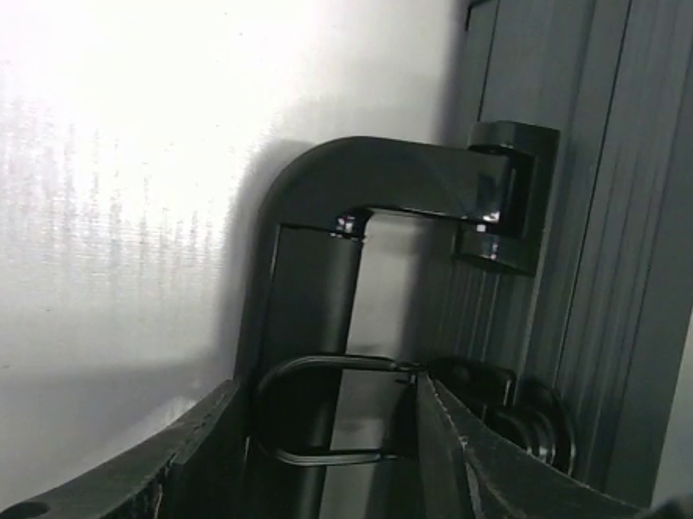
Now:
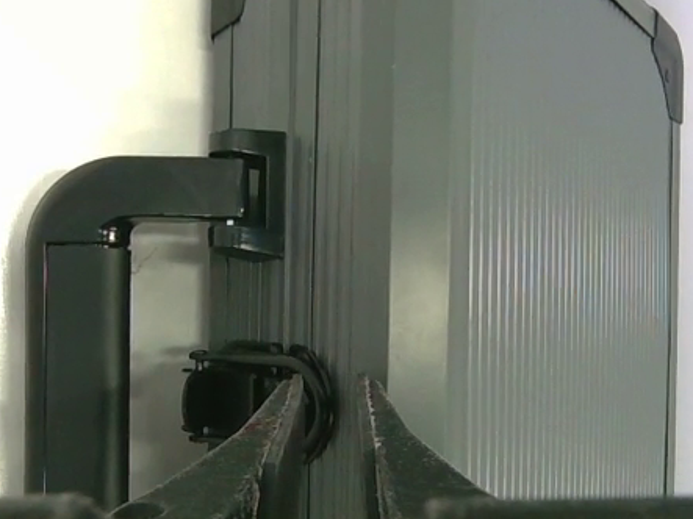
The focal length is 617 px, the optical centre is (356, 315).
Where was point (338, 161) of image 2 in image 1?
[632, 175]
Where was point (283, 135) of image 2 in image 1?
[557, 133]
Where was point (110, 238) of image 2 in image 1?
[346, 228]
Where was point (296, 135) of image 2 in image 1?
[573, 135]
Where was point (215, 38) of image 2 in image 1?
[473, 8]
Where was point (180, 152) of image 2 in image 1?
[412, 134]
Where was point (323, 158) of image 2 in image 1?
[608, 168]
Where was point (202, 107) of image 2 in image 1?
[443, 86]
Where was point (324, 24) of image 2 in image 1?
[637, 6]
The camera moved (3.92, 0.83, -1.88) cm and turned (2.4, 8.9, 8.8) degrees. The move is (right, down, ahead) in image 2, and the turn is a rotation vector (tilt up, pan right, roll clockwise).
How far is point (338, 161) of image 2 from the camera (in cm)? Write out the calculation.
Same point in image 1: (632, 175)
Lens distortion: small
With the camera's turn undone = (632, 175) rotated by (-2.4, -8.9, -8.8) degrees = (501, 177)
Parallax in x = 501 − 338 = 163 px
Pixels from centre = 501 − 356 = 145 px
Depth = (focal length × move right − pixels from centre × move ahead) / parallax = (617 × 3.92 − 145 × (-1.88)) / 163 = (2418.64 − (-272.6)) / 163 = 2691.24 / 163 = 16.5 cm
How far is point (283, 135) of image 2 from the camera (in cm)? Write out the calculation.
Same point in image 1: (557, 133)
Lens distortion: small
With the camera's turn undone = (557, 133) rotated by (-2.4, -8.9, -8.8) degrees = (427, 146)
Parallax in x = 427 − 283 = 144 px
Pixels from centre = 427 − 356 = 71 px
Depth = (focal length × move right − pixels from centre × move ahead) / parallax = (617 × 3.92 − 71 × (-1.88)) / 144 = (2418.64 − (-133.48)) / 144 = 2552.12 / 144 = 17.7 cm
